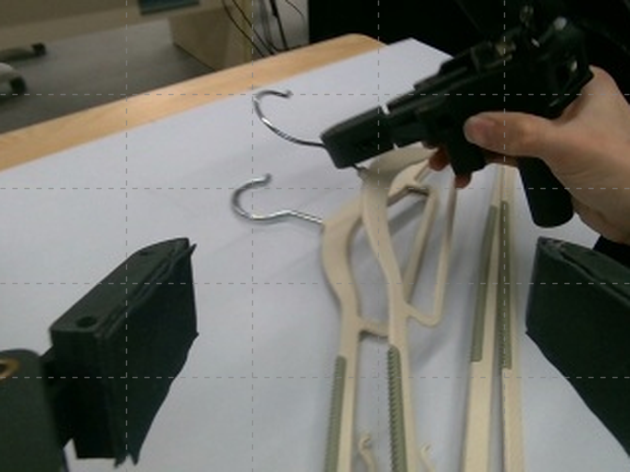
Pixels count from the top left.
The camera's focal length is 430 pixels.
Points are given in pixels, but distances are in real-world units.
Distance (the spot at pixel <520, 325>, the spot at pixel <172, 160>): 30.2 centimetres
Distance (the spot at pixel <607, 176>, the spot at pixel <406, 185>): 15.7 centimetres
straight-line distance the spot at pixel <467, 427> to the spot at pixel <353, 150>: 16.6 centimetres
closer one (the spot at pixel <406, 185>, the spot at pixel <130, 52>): The spot at pixel <406, 185>
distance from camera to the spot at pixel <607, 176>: 21.9 centimetres
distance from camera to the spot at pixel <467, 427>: 22.1 centimetres
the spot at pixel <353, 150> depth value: 25.8 centimetres
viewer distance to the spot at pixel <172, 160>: 37.3 centimetres
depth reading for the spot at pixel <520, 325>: 27.0 centimetres
